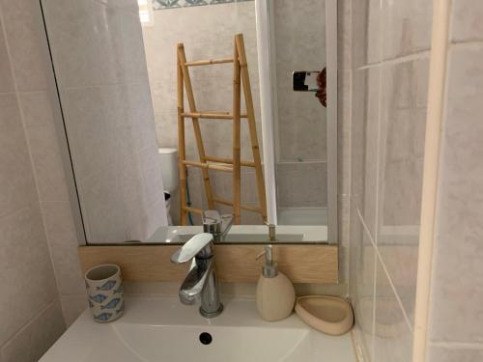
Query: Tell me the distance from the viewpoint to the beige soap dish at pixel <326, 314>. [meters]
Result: ~1.200 m
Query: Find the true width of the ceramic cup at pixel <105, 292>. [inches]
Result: ~3.1 in
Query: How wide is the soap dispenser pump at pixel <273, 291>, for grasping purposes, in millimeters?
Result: ~75 mm
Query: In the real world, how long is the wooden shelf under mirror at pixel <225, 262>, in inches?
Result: ~22.2 in
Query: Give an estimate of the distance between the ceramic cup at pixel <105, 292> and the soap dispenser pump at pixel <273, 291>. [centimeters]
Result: ~36.1 cm
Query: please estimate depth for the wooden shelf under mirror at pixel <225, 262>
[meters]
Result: ~1.255 m
